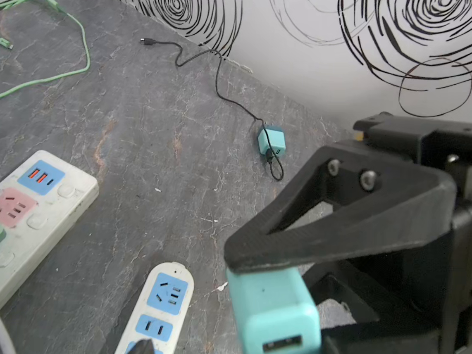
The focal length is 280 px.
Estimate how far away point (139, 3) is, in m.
0.640
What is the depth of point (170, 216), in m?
0.367
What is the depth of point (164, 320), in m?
0.277
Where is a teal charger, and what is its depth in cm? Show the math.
Pixel: (276, 314)
Endpoints: (241, 343), (320, 328)
Size in pixels = √((320 - 241)² + (343 - 328)²) = 80 px
Actual size ≈ 2.5 cm
Distance from the camera = focal length · actual size / size in pixels = 280 · 2.5 / 80 = 8.8 cm
